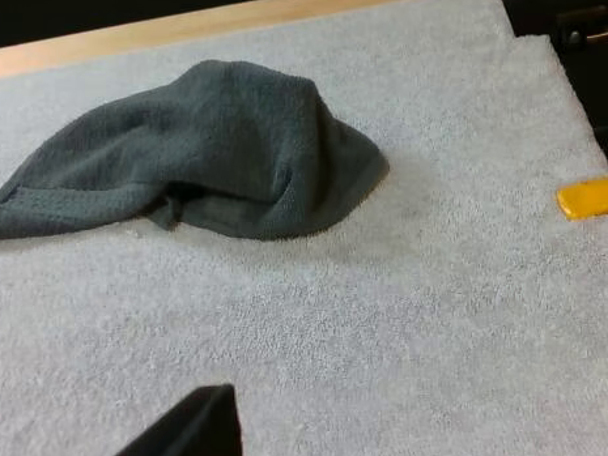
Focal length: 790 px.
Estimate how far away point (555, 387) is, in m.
0.372
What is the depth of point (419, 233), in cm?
45.2
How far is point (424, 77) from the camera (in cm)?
54.6
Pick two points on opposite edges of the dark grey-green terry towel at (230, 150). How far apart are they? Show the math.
Physical span ~ 22.1 cm
Opposite edges: (38, 150), (378, 150)
Span in pixels = 378 - 38 = 340 px
